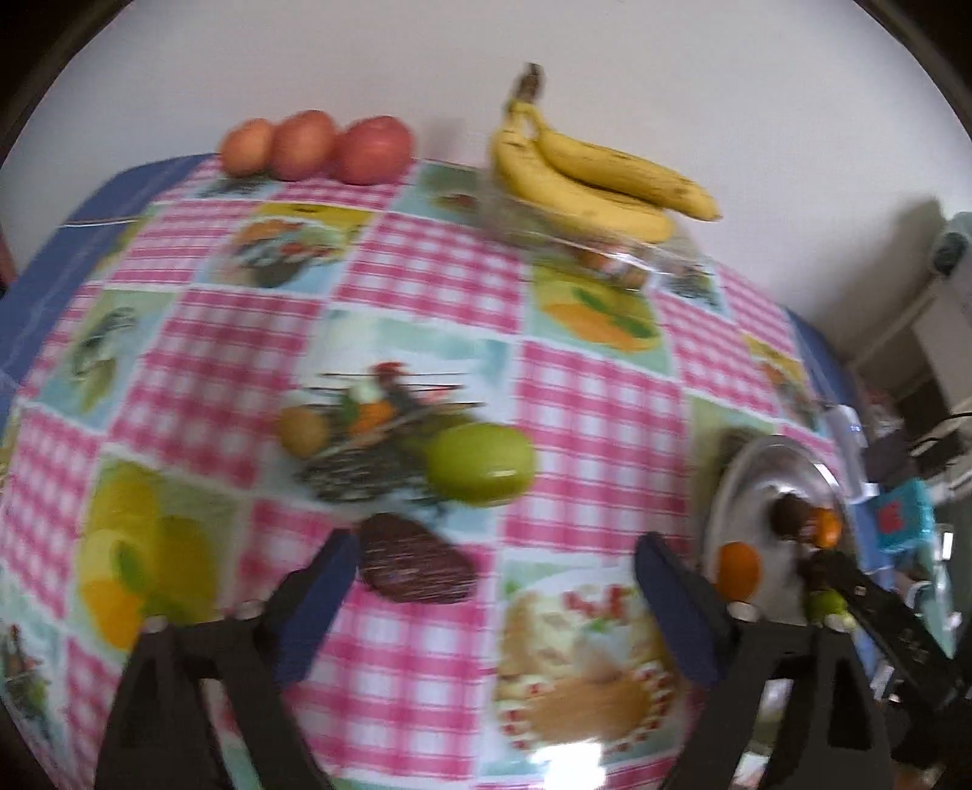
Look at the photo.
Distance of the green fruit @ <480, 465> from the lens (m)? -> Roughly 0.156 meters.
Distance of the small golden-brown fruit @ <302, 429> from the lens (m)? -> Roughly 0.156 meters.
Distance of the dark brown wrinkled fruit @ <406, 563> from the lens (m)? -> Roughly 0.135 meters.
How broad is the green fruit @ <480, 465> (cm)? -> Roughly 4.7 centimeters.
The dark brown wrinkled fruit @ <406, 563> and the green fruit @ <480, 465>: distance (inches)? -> Roughly 2.0 inches.
